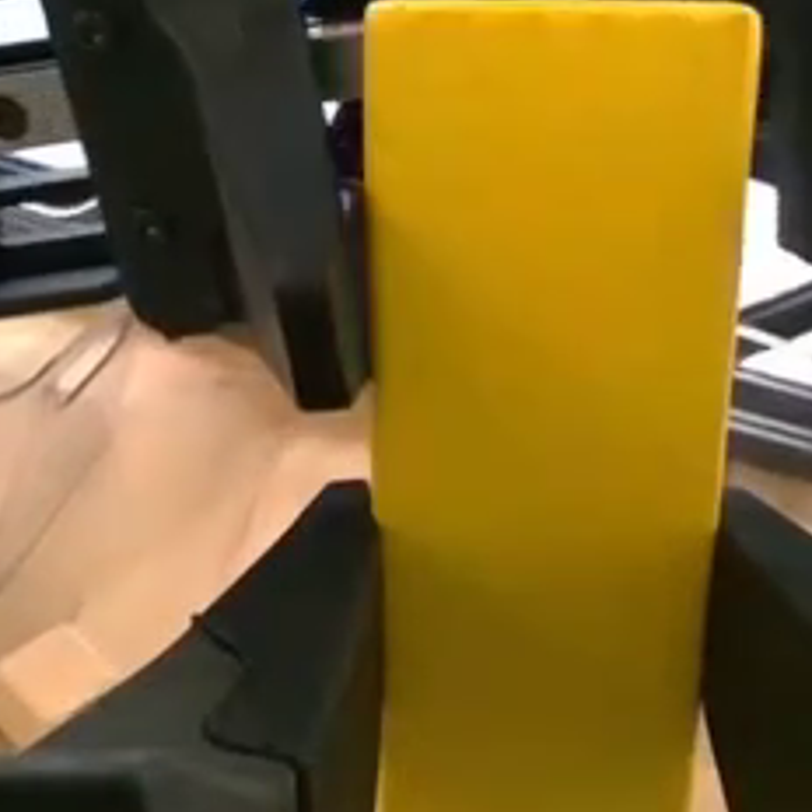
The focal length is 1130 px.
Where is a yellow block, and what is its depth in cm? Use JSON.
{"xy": [561, 110], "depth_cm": 8.7}
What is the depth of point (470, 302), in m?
0.091
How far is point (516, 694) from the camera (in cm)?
9.7
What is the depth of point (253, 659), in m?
0.070
